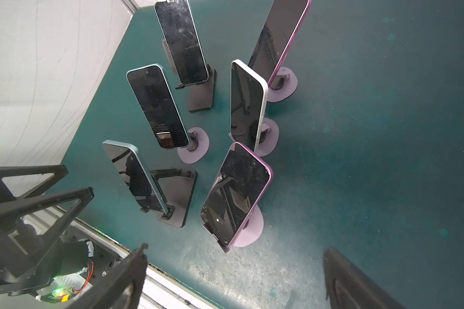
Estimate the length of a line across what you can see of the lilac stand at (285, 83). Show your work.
True span ≈ 7.6 cm
Edge pixels: (275, 102), (292, 71)
Apparent span = √((292 − 275)² + (102 − 71)²) = 35 px
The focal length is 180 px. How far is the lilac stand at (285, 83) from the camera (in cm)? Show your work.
Distance = focal length × true span ÷ apparent span = 180 × 7.6 ÷ 35 = 39.1 cm
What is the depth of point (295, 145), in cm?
35.1
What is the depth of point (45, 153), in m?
0.57
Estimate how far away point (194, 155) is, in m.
0.42
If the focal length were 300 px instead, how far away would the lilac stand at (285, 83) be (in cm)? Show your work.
Distance = focal length × true span ÷ apparent span = 300 × 7.6 ÷ 35 = 65.1 cm
